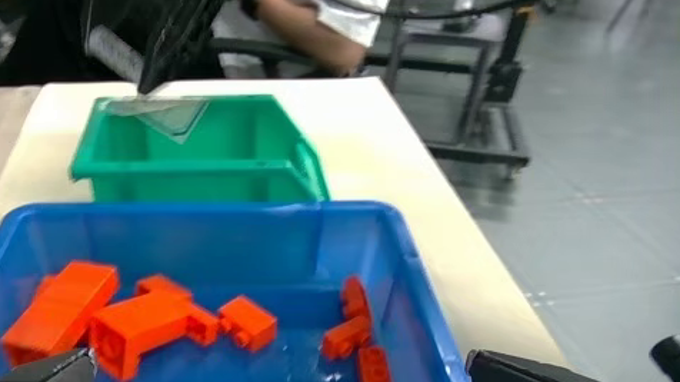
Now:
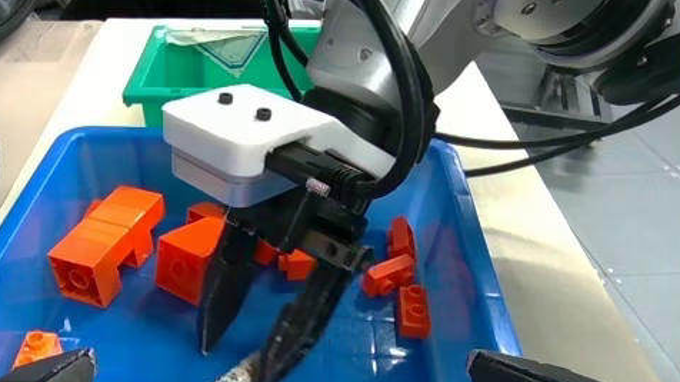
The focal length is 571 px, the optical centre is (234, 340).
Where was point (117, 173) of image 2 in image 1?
[68, 250]
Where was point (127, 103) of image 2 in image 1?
[76, 178]
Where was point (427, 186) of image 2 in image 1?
[377, 247]
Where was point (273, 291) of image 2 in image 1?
[234, 359]
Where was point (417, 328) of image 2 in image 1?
out of view
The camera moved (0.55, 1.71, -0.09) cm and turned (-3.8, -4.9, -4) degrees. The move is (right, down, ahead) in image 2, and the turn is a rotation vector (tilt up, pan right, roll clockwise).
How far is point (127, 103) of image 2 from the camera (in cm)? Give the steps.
Match in image 1: (76, 178)
Lens distortion: small
Corrected for the turn = (76, 178) rotated by (3.8, 4.9, 4) degrees = (138, 131)
Disparity in y = 131 − 103 = 28 px
Pixels from centre = 131 − 340 = -209 px
Depth = (focal length × move down − pixels from centre × move ahead) / disparity = (571 × 1.71 − (-209) × (-0.09)) / 28 = (976.41 − 18.81) / 28 = 957.6 / 28 = 34.2 cm
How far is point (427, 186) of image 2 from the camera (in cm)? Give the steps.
Match in image 1: (377, 247)
Lens distortion: small
Corrected for the turn = (377, 247) rotated by (3.8, 4.9, 4) degrees = (440, 217)
Disparity in y = 217 − 186 = 31 px
Pixels from centre = 217 − 340 = -123 px
Depth = (focal length × move down − pixels from centre × move ahead) / disparity = (571 × 1.71 − (-123) × (-0.09)) / 31 = (976.41 − 11.07) / 31 = 965.34 / 31 = 31.1 cm
